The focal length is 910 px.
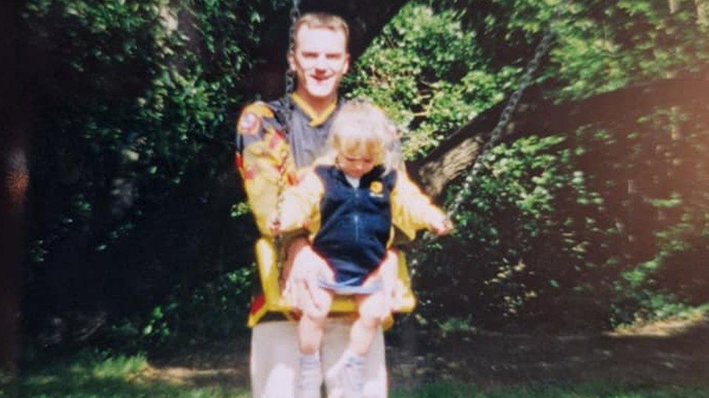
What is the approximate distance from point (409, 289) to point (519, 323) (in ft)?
24.1

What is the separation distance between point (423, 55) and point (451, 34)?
0.55m

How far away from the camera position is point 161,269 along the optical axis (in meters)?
6.81

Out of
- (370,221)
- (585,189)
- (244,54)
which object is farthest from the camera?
(585,189)

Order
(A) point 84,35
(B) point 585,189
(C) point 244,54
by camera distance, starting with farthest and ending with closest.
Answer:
(B) point 585,189
(C) point 244,54
(A) point 84,35

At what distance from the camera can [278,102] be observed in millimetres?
3075

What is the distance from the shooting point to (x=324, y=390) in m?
6.35

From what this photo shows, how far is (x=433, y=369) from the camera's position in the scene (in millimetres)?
7791

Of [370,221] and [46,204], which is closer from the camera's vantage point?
[370,221]

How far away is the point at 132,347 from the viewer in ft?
27.0

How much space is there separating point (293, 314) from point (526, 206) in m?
6.88

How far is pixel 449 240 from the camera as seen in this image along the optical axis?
32.7ft

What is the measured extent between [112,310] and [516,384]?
3179mm

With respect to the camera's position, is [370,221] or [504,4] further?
[504,4]

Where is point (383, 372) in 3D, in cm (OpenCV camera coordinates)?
(10, 58, 305)

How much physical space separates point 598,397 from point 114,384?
3.47 m

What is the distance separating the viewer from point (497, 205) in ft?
32.1

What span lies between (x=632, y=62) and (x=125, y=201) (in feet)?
13.2

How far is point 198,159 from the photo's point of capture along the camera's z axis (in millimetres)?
7024

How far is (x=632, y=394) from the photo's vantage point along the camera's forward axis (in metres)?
6.41

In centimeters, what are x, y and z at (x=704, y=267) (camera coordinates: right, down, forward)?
(347, 68, 906)

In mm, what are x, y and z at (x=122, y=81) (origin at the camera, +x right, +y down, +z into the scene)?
(-1546, -788, 6080)

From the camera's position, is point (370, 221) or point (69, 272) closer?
point (370, 221)
